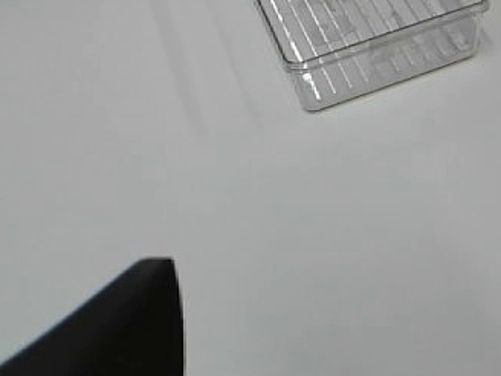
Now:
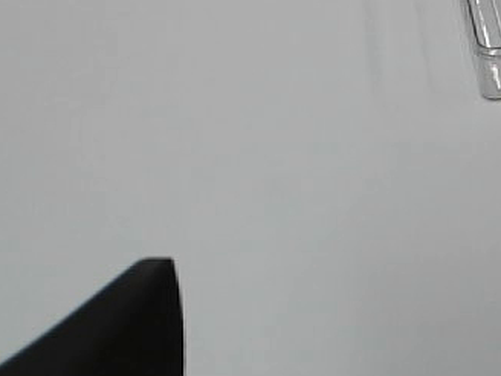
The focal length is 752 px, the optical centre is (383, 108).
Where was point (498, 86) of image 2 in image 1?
[318, 97]
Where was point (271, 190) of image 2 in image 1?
[107, 259]
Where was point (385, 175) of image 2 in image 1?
[225, 212]
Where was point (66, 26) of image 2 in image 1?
out of view
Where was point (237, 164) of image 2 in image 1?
[64, 242]
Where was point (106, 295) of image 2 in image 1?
on the gripper
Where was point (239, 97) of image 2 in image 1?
[51, 171]
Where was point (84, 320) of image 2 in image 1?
on the gripper
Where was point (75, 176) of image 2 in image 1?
out of view
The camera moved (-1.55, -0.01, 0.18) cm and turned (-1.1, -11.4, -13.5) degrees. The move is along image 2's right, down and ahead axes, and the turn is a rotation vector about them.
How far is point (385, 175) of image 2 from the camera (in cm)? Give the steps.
In image 1: (225, 212)
Lens distortion: small
With the camera's turn undone = (225, 212) rotated by (1.1, 11.4, 13.5) degrees = (358, 174)
Shift in x = 358 - 385 = -27 px
Pixels from centre = 358 - 383 = -25 px
Depth = (focal length * move right - pixels from centre * move ahead) / shift = (752 * (-1.55) - (-25) * 0.18) / (-27) = (-1165.6 - (-4.5)) / (-27) = -1161.1 / (-27) = 43.0 cm
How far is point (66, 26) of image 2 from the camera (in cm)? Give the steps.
In image 1: out of view, so can't triangulate
Estimated depth: about 53.6 cm
